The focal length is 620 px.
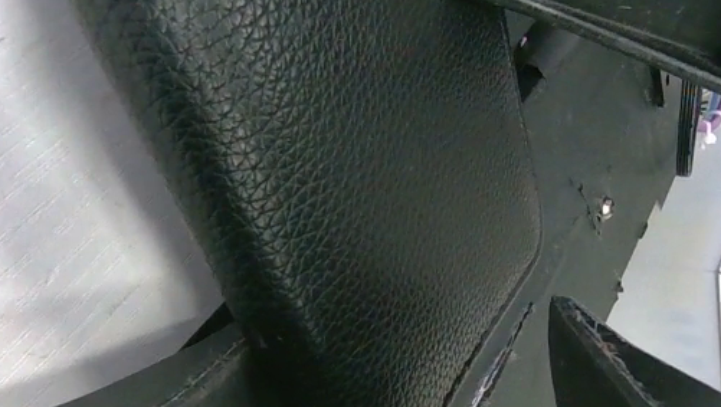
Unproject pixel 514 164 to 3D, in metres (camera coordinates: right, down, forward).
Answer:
(0.043, -0.011, 0.169)

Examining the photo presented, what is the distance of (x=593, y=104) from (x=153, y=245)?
201 mm

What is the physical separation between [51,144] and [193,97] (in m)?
0.025

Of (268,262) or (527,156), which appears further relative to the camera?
(527,156)

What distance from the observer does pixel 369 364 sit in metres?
0.130

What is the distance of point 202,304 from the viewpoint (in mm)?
134

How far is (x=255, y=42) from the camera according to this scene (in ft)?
0.367

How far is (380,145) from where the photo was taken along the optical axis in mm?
134

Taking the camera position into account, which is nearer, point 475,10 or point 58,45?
point 58,45

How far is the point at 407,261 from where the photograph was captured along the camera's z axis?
0.139 m

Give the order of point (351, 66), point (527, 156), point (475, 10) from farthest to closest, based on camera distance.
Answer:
point (527, 156), point (475, 10), point (351, 66)

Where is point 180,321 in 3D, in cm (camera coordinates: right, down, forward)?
(-3.6, 2.4, 13.1)

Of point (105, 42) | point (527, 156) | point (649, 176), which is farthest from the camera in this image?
point (649, 176)

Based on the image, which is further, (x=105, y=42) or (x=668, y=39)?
(x=668, y=39)

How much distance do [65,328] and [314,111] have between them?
0.191 ft

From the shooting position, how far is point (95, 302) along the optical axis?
0.387 feet

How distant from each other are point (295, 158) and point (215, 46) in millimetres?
24

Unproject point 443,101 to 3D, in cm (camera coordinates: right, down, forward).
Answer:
(2.0, -2.4, 14.5)

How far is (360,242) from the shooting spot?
0.131m

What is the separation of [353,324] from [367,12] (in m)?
0.063

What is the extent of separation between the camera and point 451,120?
0.148 metres

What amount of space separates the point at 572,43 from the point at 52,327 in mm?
207

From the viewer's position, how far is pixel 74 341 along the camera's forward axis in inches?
4.55
